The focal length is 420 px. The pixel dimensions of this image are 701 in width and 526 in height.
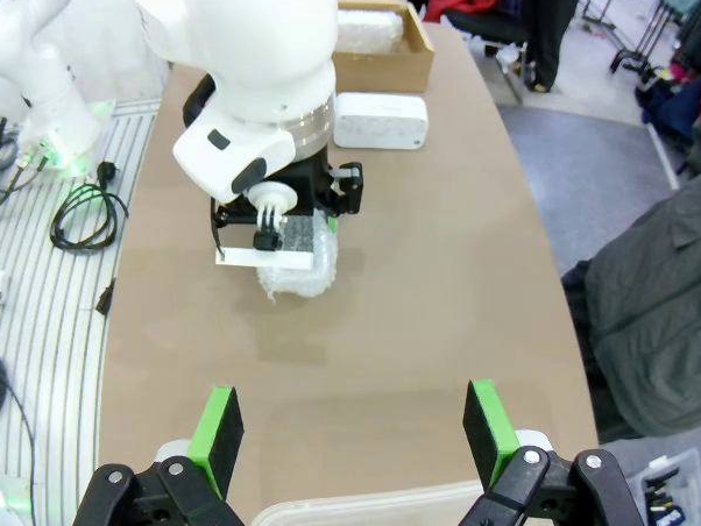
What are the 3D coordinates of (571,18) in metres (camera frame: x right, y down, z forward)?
(1.236, -1.382, 1.875)

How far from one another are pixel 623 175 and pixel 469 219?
2.032 m

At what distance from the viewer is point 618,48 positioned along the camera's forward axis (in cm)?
283.6

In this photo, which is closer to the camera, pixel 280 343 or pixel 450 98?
pixel 280 343

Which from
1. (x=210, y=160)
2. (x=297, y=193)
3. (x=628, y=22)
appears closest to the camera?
(x=210, y=160)

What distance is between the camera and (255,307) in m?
0.492

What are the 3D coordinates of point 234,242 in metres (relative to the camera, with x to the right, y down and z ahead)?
(-0.150, -0.027, 0.536)

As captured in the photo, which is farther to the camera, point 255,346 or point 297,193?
point 255,346

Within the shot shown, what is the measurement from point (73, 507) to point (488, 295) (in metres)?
0.667

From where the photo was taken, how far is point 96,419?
52.3cm

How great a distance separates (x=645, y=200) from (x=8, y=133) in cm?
274.9

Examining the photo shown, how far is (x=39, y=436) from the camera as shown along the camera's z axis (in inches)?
19.53

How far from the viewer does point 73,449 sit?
496 mm

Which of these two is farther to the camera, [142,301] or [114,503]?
[142,301]

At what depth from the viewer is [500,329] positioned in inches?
19.71

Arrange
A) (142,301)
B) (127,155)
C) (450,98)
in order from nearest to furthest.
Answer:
(142,301), (450,98), (127,155)

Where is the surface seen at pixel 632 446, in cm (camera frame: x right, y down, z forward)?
(111.0, 70.9, 129.1)

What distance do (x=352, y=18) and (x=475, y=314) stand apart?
564 mm

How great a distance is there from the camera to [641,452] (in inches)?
50.37

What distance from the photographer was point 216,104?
0.300 metres

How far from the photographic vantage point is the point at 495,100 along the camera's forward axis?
2134 mm

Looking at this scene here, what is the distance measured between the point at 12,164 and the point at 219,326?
0.751m

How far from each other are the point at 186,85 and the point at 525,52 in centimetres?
218.3
